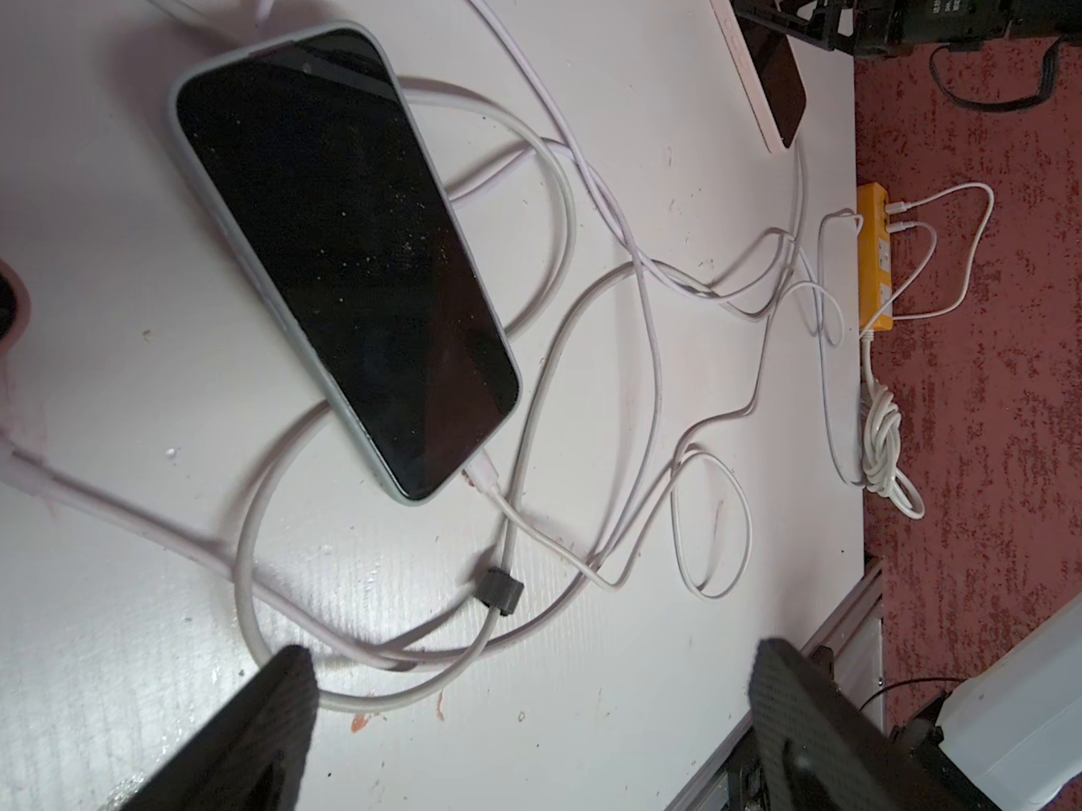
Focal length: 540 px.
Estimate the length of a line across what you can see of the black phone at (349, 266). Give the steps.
Real size ≈ 7.5 cm
Endpoints: (266, 302), (455, 221)
Size in the image = sqrt((455 - 266)^2 + (302 - 221)^2) = 206 px
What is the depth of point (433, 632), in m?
0.226
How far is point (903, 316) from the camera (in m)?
0.648
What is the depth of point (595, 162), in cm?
29.8
